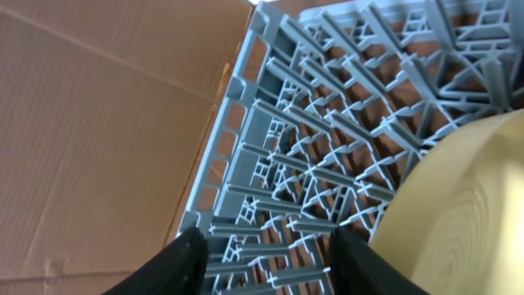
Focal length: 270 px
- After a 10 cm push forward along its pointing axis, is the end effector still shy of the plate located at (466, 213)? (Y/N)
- N
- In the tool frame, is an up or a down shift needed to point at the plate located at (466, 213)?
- Move down.
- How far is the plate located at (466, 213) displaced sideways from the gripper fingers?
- Looks like 0.119 m to the right.
